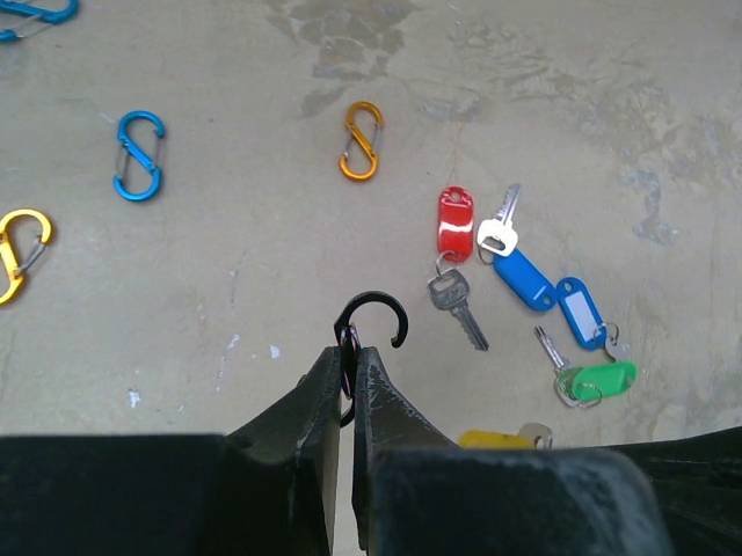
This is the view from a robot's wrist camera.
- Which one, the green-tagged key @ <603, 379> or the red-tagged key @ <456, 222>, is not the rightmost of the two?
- the red-tagged key
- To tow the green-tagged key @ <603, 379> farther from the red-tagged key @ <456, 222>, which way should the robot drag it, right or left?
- right
